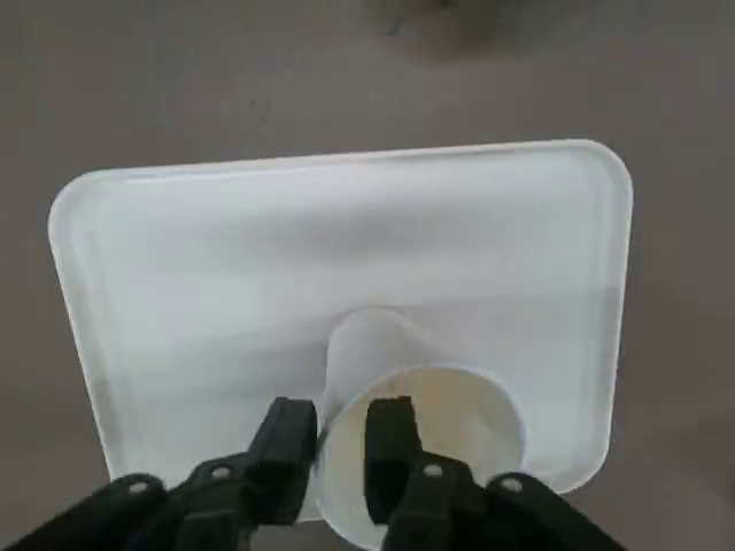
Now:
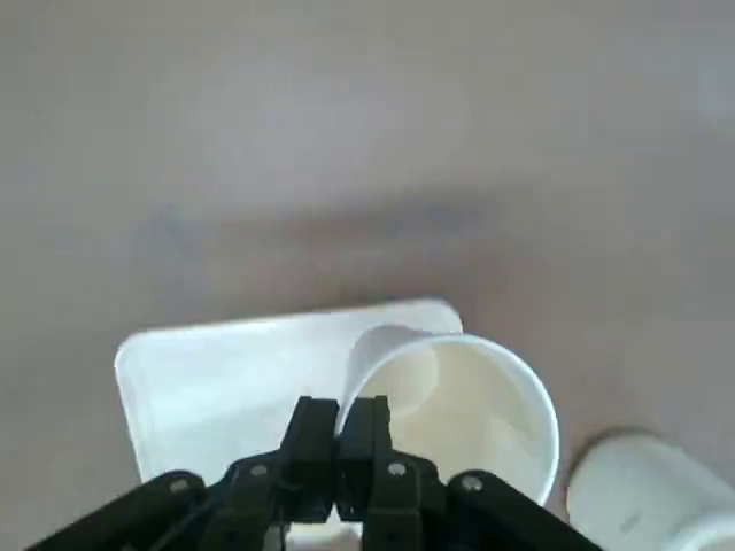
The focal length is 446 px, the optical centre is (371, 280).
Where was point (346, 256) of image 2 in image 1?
[445, 55]
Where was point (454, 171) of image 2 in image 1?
out of view
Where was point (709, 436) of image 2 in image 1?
out of view
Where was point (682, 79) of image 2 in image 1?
out of view
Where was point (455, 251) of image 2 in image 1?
[626, 59]
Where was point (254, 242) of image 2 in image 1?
[292, 18]
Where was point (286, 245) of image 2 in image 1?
[346, 26]
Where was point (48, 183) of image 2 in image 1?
out of view
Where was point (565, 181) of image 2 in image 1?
out of view
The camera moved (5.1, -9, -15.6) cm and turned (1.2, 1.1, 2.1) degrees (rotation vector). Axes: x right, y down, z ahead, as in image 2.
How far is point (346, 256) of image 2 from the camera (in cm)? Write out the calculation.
Match in image 1: (445, 55)
Lens distortion: small
Without the rotation = (445, 55) rotated by (-1.2, -1.1, -2.1) degrees = (428, 65)
Disparity in y = 65 − 256 = -191 px
Pixels from centre = 65 − 280 = -215 px
Depth = (focal length × move down − pixels from centre × move ahead) / disparity = (446 × (-9) − (-215) × (-15.6)) / (-191) = (-4014 − 3354) / (-191) = -7368 / (-191) = 38.6 cm
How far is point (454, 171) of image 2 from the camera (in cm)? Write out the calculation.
Match in image 1: out of view, so can't triangulate
Depth by eye ≈ 37.5 cm
